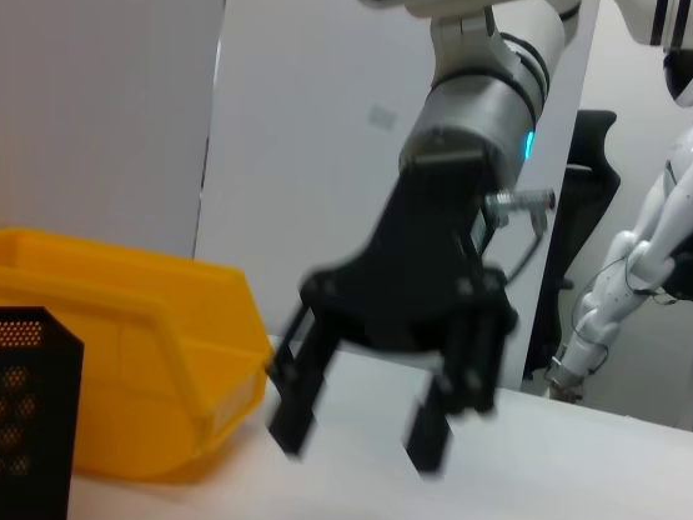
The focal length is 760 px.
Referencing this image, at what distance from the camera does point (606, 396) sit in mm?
2573

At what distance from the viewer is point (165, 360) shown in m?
0.445

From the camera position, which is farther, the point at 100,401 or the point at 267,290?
the point at 267,290

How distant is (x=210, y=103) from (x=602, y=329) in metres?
1.320

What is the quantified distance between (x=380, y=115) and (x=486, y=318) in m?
0.535

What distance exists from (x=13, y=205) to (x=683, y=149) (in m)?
1.714

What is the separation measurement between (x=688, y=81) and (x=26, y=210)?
175.9 centimetres

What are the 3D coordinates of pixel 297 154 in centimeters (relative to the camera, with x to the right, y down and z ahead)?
(-5.5, -12.0, 86.6)

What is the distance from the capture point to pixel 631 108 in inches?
97.12

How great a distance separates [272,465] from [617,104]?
7.388ft

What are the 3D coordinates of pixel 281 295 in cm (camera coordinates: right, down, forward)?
(-7.6, 4.2, 88.9)

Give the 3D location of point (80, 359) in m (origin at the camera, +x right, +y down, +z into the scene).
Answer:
(-0.128, 0.048, 0.370)

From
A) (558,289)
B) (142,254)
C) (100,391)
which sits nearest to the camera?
(100,391)

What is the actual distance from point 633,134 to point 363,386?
203.8cm

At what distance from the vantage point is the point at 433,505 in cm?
50.3

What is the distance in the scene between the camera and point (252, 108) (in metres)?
0.869

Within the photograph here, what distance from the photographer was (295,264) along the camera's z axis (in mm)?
881

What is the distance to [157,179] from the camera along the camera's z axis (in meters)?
0.799

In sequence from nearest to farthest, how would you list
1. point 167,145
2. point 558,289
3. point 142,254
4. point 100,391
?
point 100,391 → point 142,254 → point 167,145 → point 558,289

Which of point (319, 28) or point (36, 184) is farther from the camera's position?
point (319, 28)

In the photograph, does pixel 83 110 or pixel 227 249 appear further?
pixel 227 249

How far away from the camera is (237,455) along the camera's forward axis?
533 mm

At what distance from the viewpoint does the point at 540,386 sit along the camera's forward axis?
2.270m
